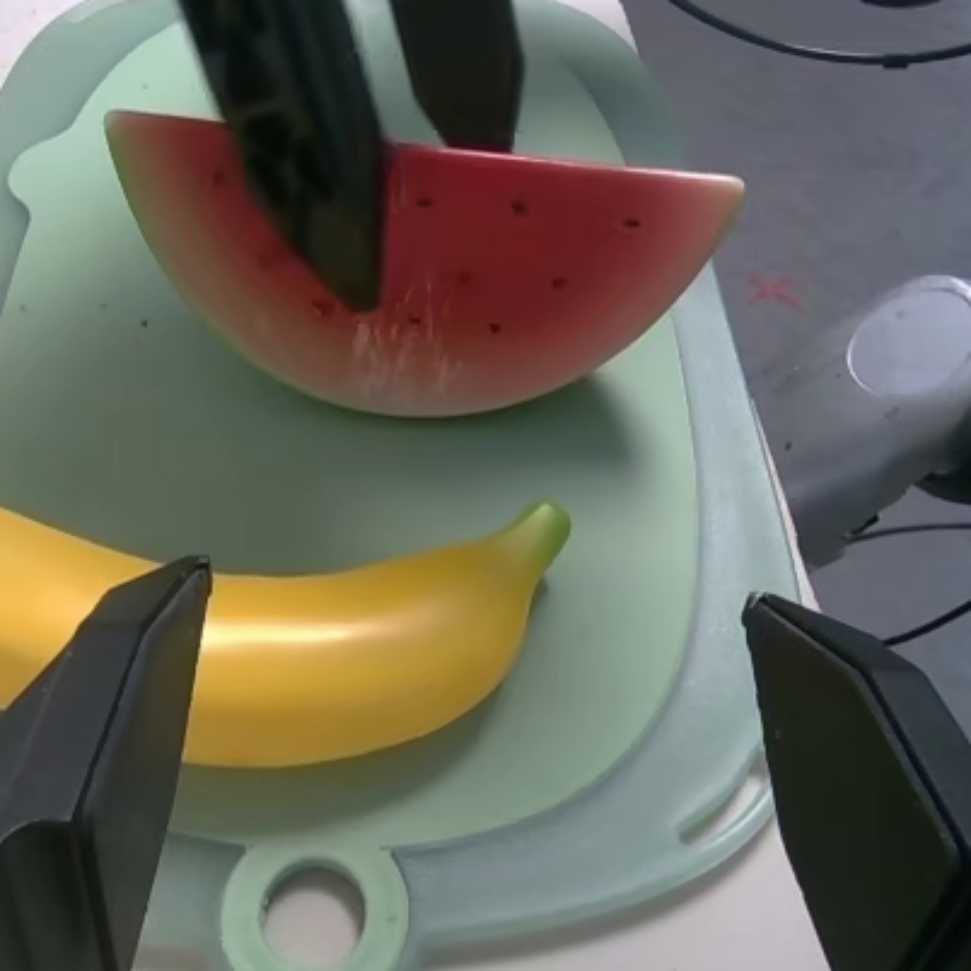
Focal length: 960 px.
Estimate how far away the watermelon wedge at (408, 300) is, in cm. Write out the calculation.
Physical size ≈ 6.1 cm
Endpoints: (396, 414), (425, 148)
Size in pixels = √((425 - 396)² + (414 - 148)²) = 268 px
Distance from the camera = focal length × physical size / size in pixels = 960 × 6.1 / 268 = 21.9 cm
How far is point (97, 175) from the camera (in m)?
0.284
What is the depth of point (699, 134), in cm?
146.1
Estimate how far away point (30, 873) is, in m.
0.079
